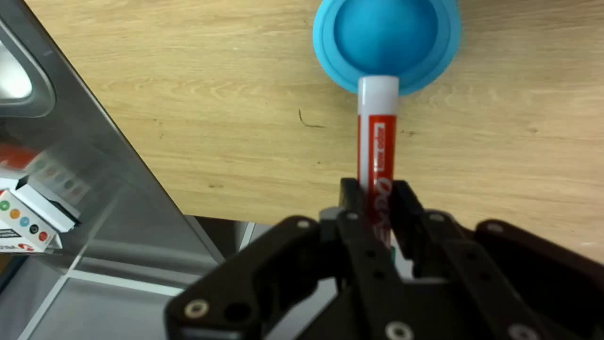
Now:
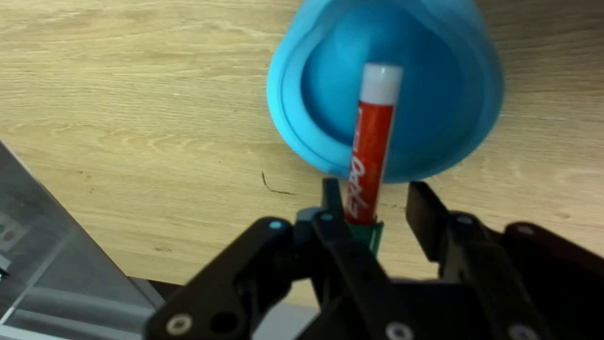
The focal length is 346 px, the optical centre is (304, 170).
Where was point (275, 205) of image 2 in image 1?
[308, 138]
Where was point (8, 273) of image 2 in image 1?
[80, 221]
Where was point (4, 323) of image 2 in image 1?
[74, 268]
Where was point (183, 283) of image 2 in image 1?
[230, 218]
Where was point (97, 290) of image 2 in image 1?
[155, 232]
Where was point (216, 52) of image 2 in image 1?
[267, 14]
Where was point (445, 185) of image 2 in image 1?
[439, 110]
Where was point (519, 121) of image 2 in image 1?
[492, 54]
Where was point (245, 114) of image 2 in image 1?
[287, 62]
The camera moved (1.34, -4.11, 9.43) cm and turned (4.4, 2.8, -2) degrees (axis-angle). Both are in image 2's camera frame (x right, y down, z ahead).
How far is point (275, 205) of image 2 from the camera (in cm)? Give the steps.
Same point in image 1: (308, 138)
Lens distortion: small
Corrected for the turn = (308, 138) rotated by (-4.4, -2.8, 2) degrees = (292, 165)
Disparity in y = 165 - 205 = -40 px
Pixels from centre = 165 - 170 = -5 px
Depth = (focal length * move down - pixels from centre * move ahead) / disparity = (346 * (-4.11) - (-5) * 9.43) / (-40) = (-1422.06 - (-47.15)) / (-40) = -1374.91 / (-40) = 34.4 cm
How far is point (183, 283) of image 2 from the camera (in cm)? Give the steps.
Same point in image 1: (230, 218)
Lens distortion: small
Corrected for the turn = (230, 218) rotated by (-4.4, -2.8, 2) degrees = (209, 243)
Disparity in y = 243 - 283 = -40 px
Pixels from centre = 243 - 170 = 73 px
Depth = (focal length * move down - pixels from centre * move ahead) / disparity = (346 * (-4.11) - 73 * 9.43) / (-40) = (-1422.06 - 688.39) / (-40) = -2110.45 / (-40) = 52.8 cm
